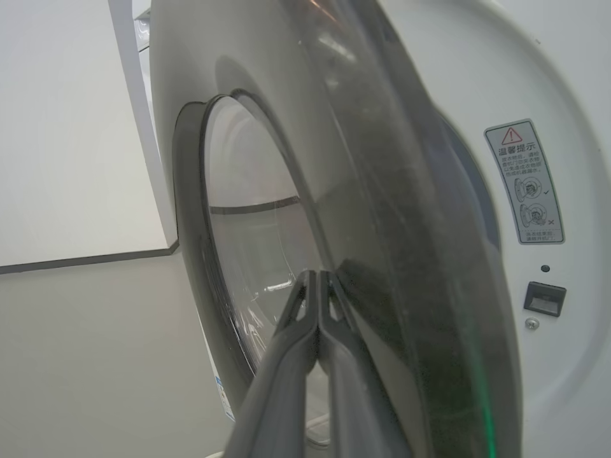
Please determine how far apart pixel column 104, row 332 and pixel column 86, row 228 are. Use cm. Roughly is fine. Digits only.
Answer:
56
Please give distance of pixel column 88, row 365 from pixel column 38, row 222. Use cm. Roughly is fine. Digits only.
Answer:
75
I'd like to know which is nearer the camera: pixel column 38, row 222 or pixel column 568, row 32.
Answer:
pixel column 568, row 32
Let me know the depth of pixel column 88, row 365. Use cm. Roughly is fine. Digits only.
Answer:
80
